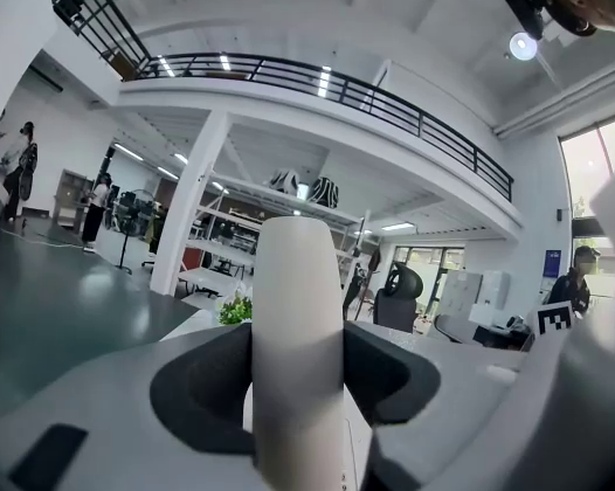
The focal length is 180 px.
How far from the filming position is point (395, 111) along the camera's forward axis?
6.886ft

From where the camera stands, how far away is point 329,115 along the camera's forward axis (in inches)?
67.92

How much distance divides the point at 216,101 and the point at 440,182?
3052 mm

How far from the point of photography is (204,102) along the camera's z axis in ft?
5.338

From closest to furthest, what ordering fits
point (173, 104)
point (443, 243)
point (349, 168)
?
point (173, 104)
point (349, 168)
point (443, 243)

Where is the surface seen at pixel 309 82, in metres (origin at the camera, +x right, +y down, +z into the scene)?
(0.059, -2.403, 1.996)

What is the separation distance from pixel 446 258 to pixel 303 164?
396.1 centimetres

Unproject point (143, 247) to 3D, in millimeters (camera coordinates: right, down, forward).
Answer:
(-4358, 120, 3616)

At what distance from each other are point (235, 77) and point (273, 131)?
134.2 cm

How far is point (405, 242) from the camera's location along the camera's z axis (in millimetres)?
4739

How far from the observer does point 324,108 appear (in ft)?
5.515

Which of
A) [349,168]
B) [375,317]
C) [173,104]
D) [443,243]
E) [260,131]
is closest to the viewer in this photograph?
[375,317]

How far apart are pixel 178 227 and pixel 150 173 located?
5039mm

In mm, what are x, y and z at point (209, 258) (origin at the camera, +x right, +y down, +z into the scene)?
(-1645, 246, 2731)

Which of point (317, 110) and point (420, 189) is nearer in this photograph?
point (317, 110)

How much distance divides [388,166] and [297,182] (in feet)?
3.777

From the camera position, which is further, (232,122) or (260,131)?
(260,131)

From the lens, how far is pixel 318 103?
167.4cm

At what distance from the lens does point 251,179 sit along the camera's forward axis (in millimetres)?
4859

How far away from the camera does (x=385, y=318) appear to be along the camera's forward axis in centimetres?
71.7

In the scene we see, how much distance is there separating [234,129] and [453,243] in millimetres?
5003

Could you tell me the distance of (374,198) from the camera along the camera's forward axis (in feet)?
11.736

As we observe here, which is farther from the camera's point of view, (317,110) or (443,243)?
(443,243)
